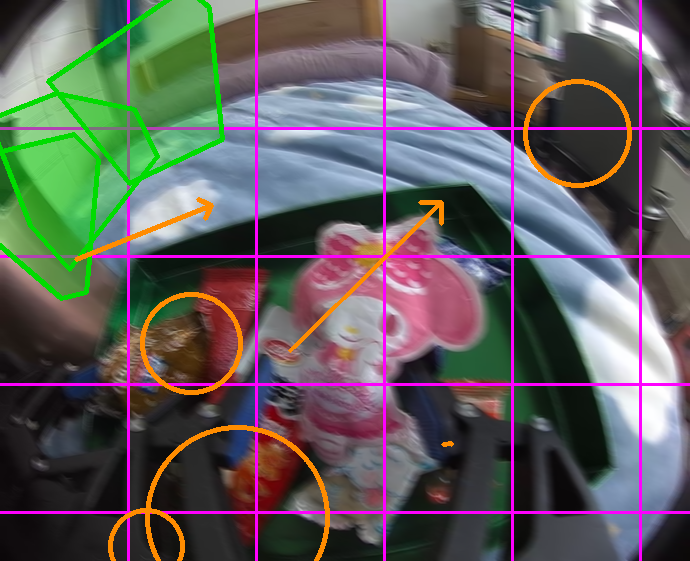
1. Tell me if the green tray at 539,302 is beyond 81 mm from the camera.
yes
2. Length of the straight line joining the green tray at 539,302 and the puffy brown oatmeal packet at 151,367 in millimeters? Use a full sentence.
Taking depth into account, the green tray at 539,302 and the puffy brown oatmeal packet at 151,367 are 221 mm apart.
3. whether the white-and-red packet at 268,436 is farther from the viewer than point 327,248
no
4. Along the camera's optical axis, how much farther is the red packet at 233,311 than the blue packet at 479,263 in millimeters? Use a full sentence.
From the viewpoint, the red packet at 233,311 is farther than the blue packet at 479,263 by approximately 36 mm.
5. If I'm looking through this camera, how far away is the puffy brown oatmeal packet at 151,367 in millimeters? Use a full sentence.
From the lens, the puffy brown oatmeal packet at 151,367 is about 112 mm away.
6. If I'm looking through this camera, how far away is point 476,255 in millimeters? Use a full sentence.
Relative to the camera, point 476,255 sits at a depth of 129 mm.
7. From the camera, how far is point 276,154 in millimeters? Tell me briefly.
Along the camera's viewing axis, point 276,154 is 303 mm out.
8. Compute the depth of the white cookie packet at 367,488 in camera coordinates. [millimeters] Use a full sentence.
Judging by eye, the white cookie packet at 367,488 is 84 mm from the camera.
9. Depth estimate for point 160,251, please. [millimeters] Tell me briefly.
The camera's distance to point 160,251 comes out to 189 mm.
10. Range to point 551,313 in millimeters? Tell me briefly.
The photo places point 551,313 at a depth of 113 mm.
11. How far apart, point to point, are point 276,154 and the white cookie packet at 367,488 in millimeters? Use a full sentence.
In the real scene, point 276,154 and the white cookie packet at 367,488 are separated by 345 mm, point to point.
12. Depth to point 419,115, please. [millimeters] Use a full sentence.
Relative to the camera, point 419,115 sits at a depth of 373 mm.
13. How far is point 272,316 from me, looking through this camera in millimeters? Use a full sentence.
From where the picture was taken, point 272,316 is about 156 mm away.
